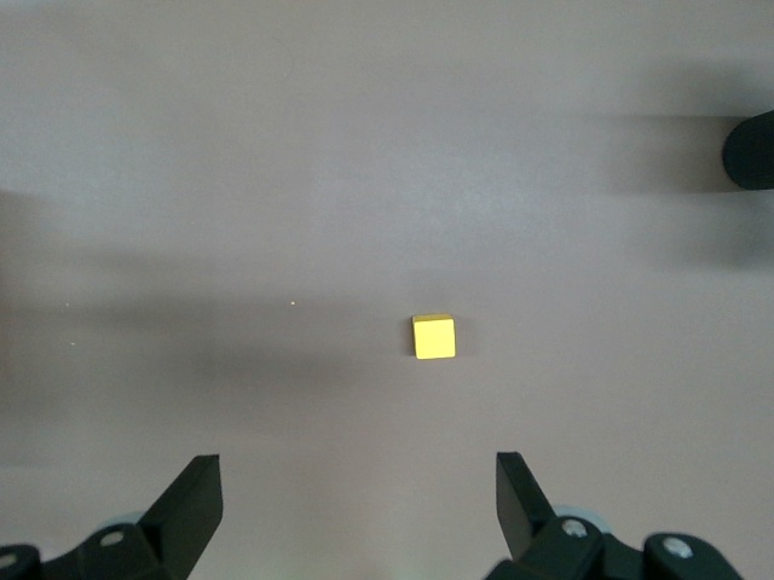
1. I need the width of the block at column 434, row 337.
Around 6 centimeters
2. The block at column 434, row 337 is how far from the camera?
Around 60 centimeters
